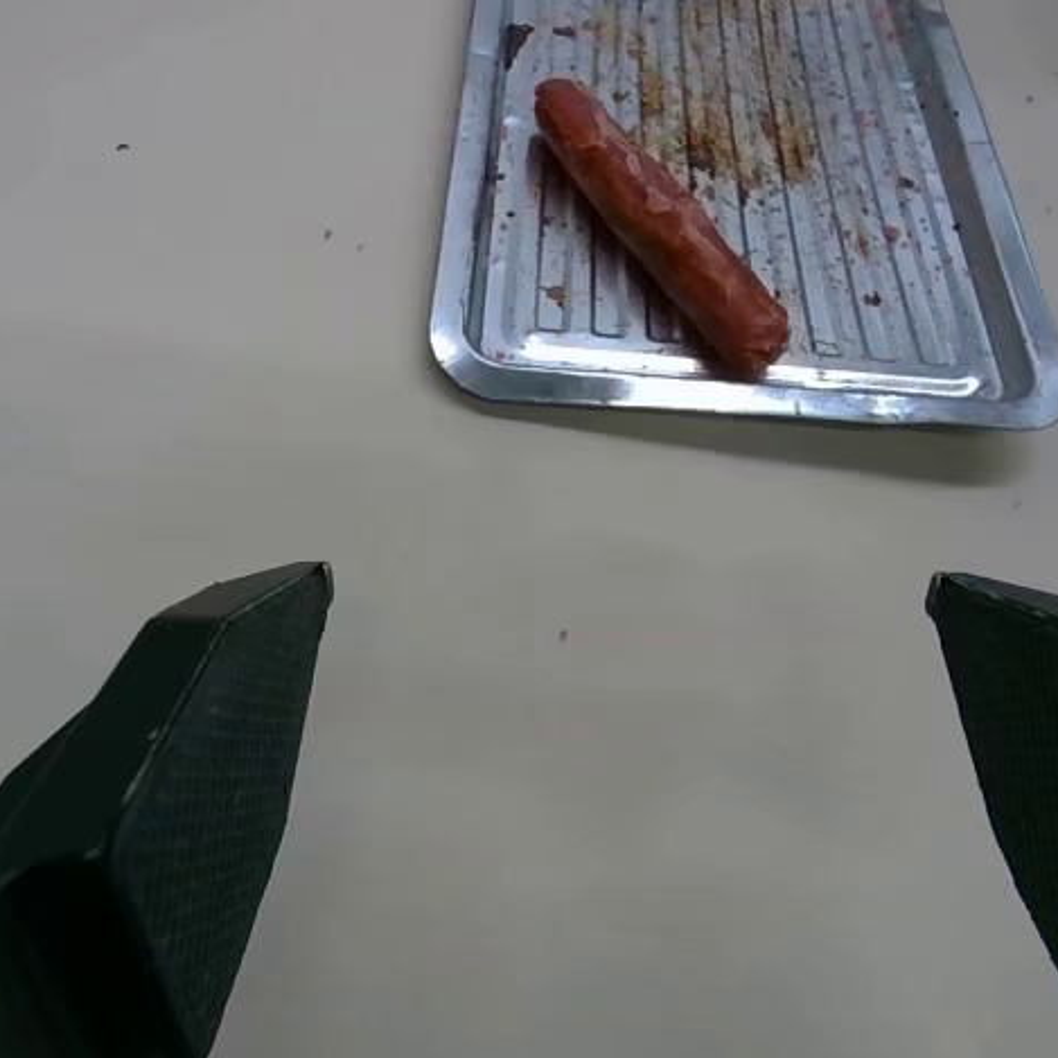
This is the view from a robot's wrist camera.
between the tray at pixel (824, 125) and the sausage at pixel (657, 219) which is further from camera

the tray

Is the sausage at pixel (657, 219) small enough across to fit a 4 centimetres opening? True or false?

true

